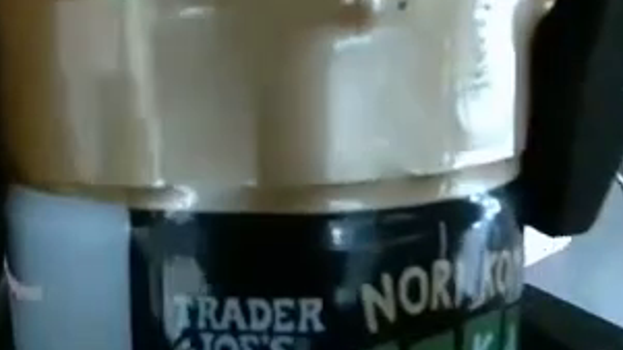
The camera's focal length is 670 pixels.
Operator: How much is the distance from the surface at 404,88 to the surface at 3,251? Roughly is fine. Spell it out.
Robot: Forty-four millimetres
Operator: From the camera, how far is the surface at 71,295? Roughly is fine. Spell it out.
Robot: Fifty-eight millimetres
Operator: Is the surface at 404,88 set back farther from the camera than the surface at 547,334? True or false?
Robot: False
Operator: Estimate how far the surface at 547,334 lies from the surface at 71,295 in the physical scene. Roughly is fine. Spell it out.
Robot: Fifty-three millimetres
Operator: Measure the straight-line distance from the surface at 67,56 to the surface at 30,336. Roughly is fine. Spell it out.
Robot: Thirty millimetres
